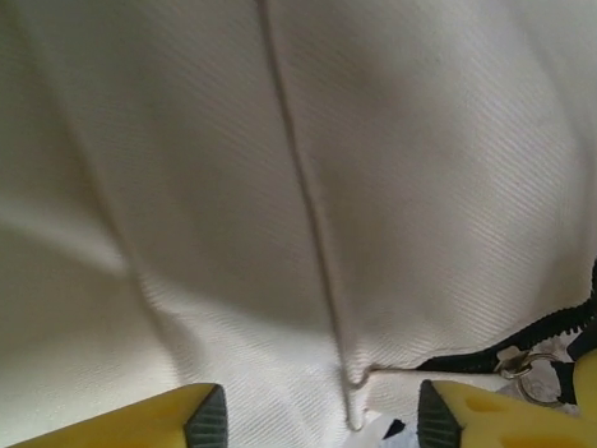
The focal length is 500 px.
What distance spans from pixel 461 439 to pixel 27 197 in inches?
4.68

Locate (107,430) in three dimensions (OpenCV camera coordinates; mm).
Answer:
(-28, 30, 73)

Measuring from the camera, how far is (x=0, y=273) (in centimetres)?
13.2

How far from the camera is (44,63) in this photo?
0.123 m

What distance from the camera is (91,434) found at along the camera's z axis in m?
0.072

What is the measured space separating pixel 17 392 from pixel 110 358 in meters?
0.027

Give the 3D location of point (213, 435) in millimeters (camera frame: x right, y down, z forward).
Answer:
(-14, 35, 84)

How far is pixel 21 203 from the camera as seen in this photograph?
13.1cm

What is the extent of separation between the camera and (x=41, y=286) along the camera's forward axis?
141mm

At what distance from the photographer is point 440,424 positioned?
7.8 centimetres

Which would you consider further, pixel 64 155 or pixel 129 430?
pixel 64 155

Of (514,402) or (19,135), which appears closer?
(514,402)

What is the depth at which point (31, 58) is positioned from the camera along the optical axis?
0.123 metres

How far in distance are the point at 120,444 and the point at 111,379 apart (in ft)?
0.328

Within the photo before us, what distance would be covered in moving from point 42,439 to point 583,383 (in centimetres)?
10.1

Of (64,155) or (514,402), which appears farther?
(64,155)

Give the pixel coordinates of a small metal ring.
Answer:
(523,366)

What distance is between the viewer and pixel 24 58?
0.122 m
